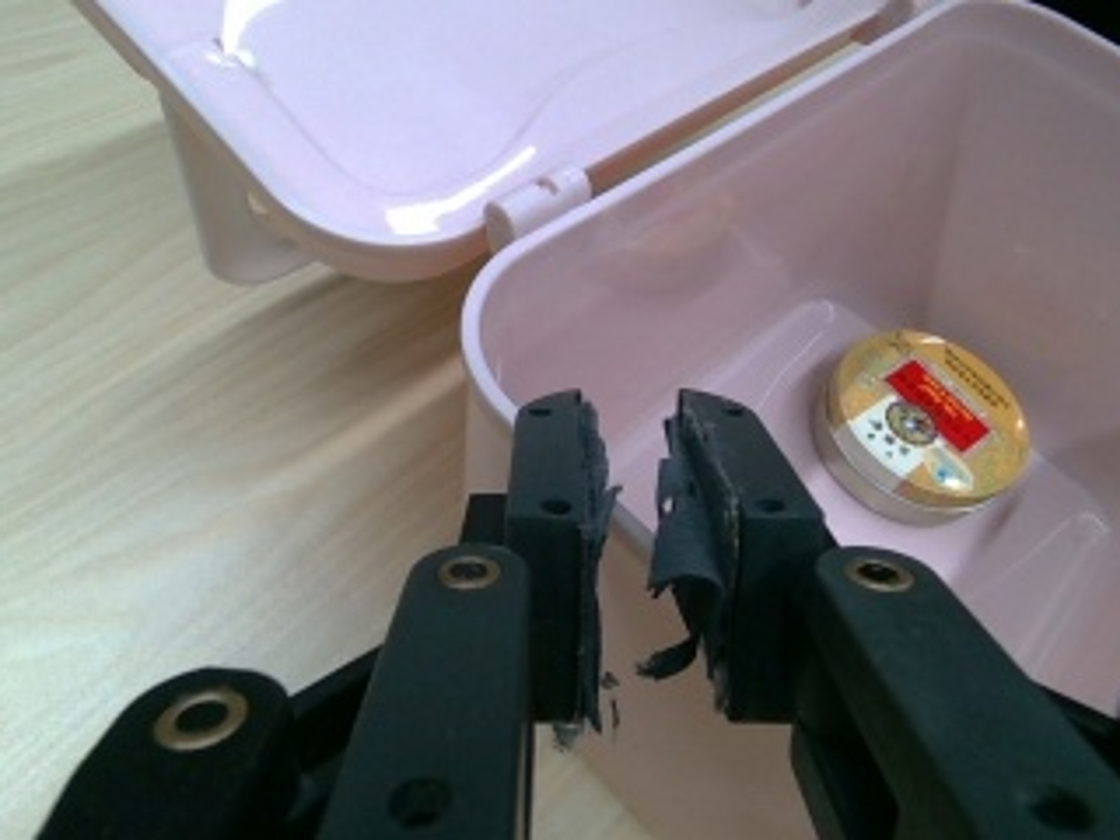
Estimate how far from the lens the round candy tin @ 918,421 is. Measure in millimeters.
approx. 259 mm
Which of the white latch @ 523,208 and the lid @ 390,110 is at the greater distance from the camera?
the lid
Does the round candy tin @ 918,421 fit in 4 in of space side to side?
yes
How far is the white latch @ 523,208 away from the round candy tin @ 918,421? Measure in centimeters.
approx. 17.8 cm
